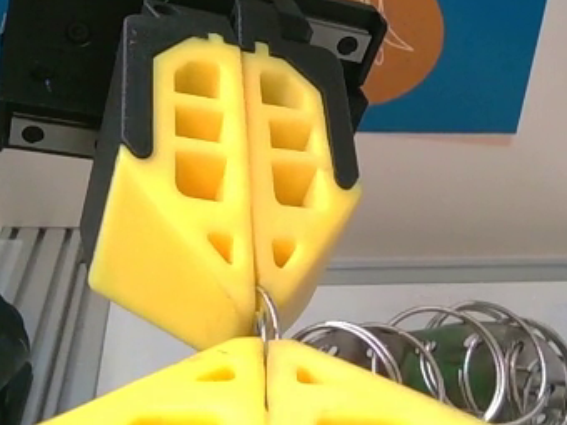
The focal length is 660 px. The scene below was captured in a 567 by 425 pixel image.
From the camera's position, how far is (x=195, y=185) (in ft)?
0.403

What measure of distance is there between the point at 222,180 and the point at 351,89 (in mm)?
82

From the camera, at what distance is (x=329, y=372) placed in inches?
3.28

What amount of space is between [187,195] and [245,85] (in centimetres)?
2.9

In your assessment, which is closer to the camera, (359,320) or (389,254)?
(359,320)

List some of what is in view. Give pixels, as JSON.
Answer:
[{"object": "small ring", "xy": [267, 315]}]

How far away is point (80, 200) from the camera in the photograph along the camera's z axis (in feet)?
2.385

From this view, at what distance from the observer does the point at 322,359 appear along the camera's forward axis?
0.086 metres

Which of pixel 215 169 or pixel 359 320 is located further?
pixel 359 320

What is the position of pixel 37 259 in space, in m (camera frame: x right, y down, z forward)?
(-0.260, 0.049, 0.693)

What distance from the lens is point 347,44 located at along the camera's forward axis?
184mm

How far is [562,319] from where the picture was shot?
68.1 cm

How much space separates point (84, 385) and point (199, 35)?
0.483 m

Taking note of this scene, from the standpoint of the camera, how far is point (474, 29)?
2.219ft

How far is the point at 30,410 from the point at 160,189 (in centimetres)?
48.4

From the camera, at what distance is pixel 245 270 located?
113 mm

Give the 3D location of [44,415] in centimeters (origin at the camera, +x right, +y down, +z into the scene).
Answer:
(-19.0, 16.0, 53.1)

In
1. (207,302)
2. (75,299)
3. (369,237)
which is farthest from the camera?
(369,237)
